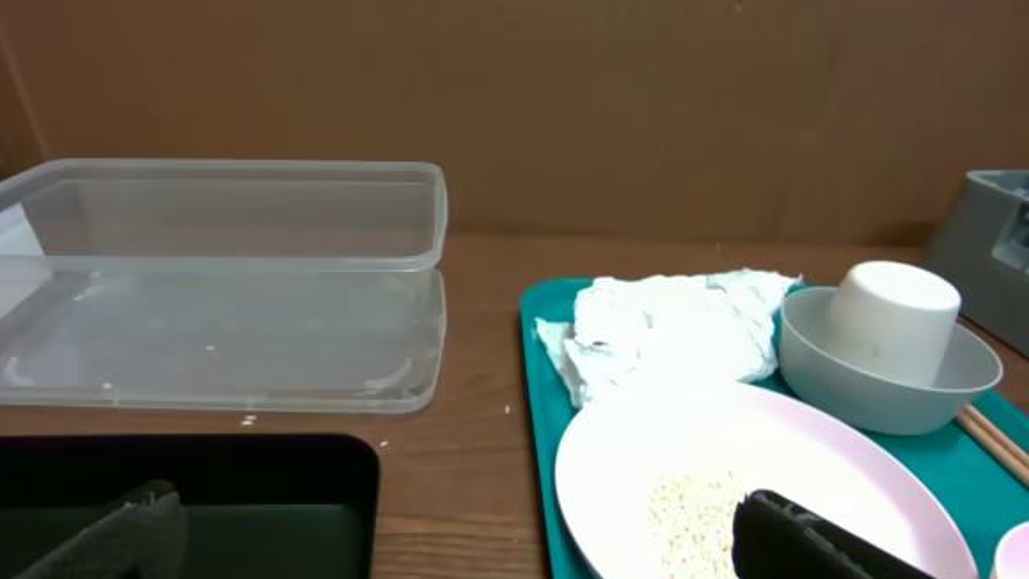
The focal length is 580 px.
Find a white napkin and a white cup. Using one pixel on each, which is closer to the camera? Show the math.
White napkin: at (664, 327), depth ≈ 38.8 cm
White cup: at (893, 309), depth ≈ 32.7 cm
Depths: 32.7 < 38.8
Closer to the camera: white cup
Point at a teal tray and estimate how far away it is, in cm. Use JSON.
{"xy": [983, 496], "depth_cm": 31.2}
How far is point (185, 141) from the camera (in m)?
0.58
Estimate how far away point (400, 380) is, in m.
0.37
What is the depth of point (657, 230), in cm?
61.5
